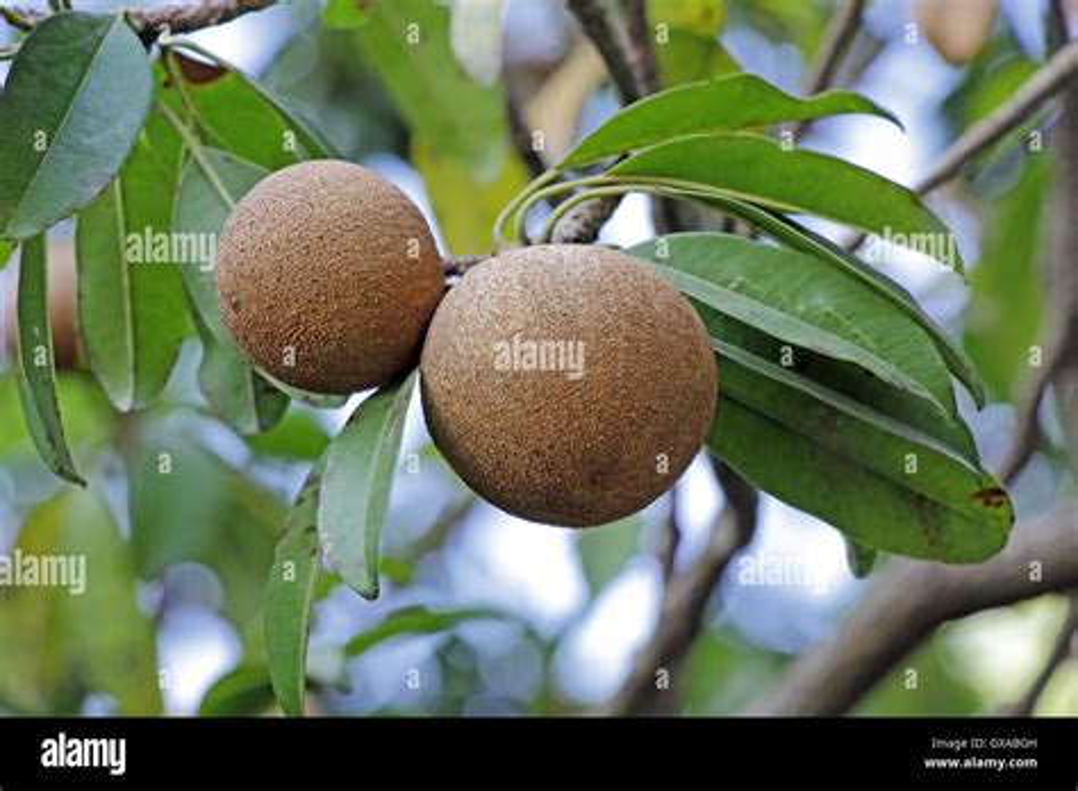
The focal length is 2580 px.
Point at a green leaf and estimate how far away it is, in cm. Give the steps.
Location: (797, 185)
Endpoints: (637, 153), (947, 230)
Span in the image = sqrt((947 - 637)^2 + (230 - 153)^2) = 319 px
True span ≈ 7.2 cm
Depth = focal length * true span / span in the image = 2580 * 7.2 / 319 = 58.2 cm
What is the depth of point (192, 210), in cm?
61.7
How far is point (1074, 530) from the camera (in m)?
0.73
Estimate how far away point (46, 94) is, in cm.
55.9
